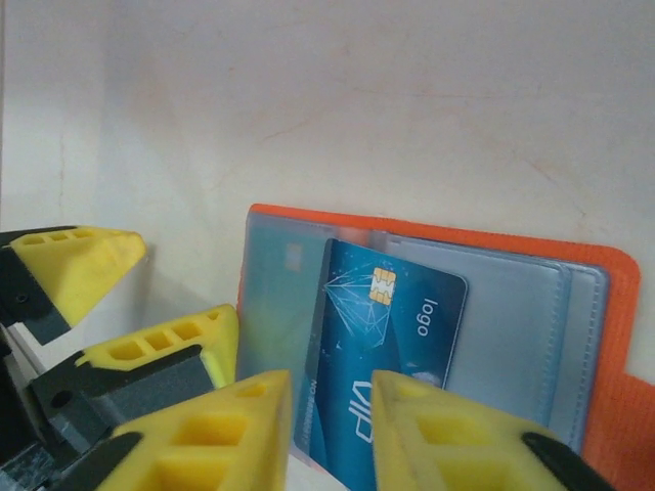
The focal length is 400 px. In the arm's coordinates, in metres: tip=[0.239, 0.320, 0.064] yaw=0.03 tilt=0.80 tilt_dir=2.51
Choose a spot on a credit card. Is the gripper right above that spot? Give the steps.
Credit card: at (384, 338)
Going straight down, the gripper lands at: (414, 351)
Offset right in the picture ≈ -0.011 m
Offset up in the picture ≈ 0.003 m
Picture right, in the arm's axes = (cos(yaw), sin(yaw)) = (cos(0.03), sin(0.03)) = (1.000, 0.030)
Picture up, in the arm's axes = (-sin(yaw), cos(yaw)) = (-0.030, 1.000)
Move = offset right · picture right + offset up · picture up = -0.011 · (1.000, 0.030) + 0.003 · (-0.030, 1.000) = (-0.011, 0.003) m
Target = tip + move = (0.239, 0.320) + (-0.011, 0.003) = (0.228, 0.323) m
Length of the move = √((-0.011)² + 0.003²) = 0.011 m
Lined up (within 0.02 m)? 0.011 < 0.02, so yes
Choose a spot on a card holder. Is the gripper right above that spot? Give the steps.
Card holder: at (623, 409)
Going straight down, the gripper lands at: (414, 351)
Offset right in the picture ≈ 0.053 m
Offset up in the picture ≈ -0.007 m
Picture right, in the arm's axes = (cos(yaw), sin(yaw)) = (cos(0.03), sin(0.03)) = (1.000, 0.030)
Picture up, in the arm's axes = (-sin(yaw), cos(yaw)) = (-0.030, 1.000)
Move = offset right · picture right + offset up · picture up = 0.053 · (1.000, 0.030) + (-0.007) · (-0.030, 1.000) = (0.053, -0.005) m
Target = tip + move = (0.239, 0.320) + (0.053, -0.005) = (0.292, 0.315) m
Length of the move = √(0.053² + (-0.005)²) = 0.053 m
Lined up (within 0.02 m)? 0.053 ≥ 0.02, so no
